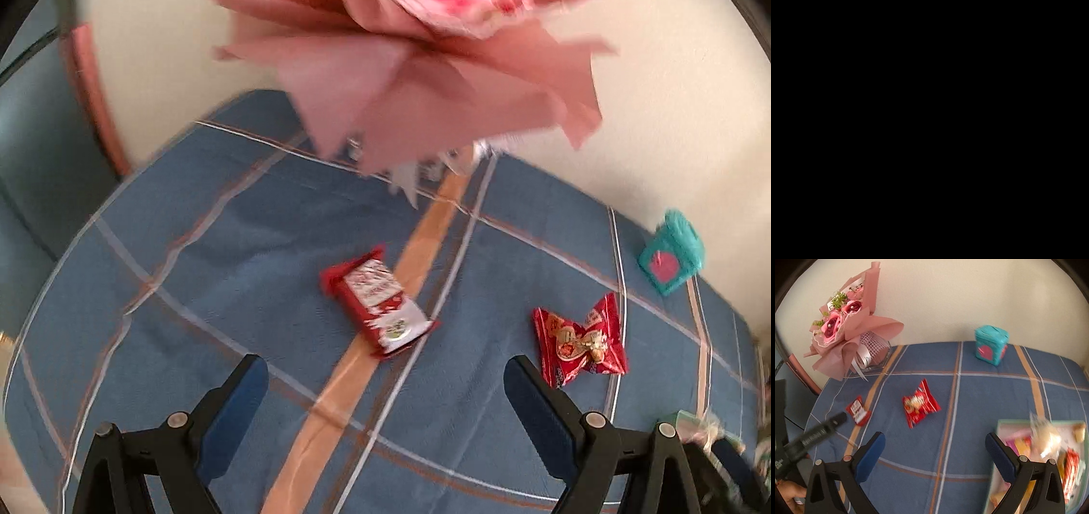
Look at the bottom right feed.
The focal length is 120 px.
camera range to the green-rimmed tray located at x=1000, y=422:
179 mm
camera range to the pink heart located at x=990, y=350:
262 mm
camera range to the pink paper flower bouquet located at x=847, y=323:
150 mm
